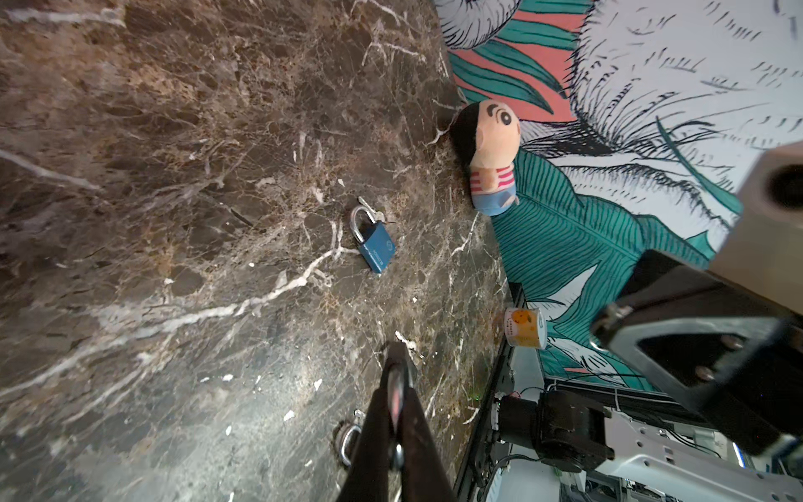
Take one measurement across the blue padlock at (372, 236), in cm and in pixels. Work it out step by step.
True size ~ 3.3 cm
Opposite edges: (358, 245), (386, 229)
Apparent size = sqrt((386 - 358)**2 + (245 - 229)**2) = 32 px
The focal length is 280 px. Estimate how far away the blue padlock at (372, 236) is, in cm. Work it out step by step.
Depth = focal length * true size / apparent size = 280 * 3.3 / 32 = 28.9 cm
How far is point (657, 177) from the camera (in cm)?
47.7
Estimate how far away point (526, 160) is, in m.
0.57
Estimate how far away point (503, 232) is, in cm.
65.7
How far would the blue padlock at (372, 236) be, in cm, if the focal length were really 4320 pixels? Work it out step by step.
Depth = focal length * true size / apparent size = 4320 * 3.3 / 32 = 445.5 cm
